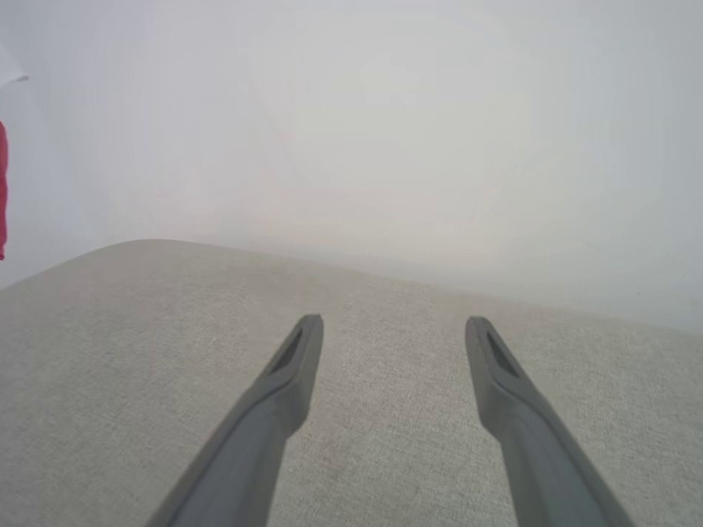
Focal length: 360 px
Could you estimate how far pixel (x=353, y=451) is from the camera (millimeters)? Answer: 216
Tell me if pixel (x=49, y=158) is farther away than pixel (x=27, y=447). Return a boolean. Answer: true
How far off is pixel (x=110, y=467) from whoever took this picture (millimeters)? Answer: 230
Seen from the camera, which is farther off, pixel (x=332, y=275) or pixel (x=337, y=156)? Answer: pixel (x=337, y=156)
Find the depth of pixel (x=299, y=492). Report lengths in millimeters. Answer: 200
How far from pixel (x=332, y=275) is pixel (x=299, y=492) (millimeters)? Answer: 255
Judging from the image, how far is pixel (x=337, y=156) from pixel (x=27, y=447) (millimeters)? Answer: 440
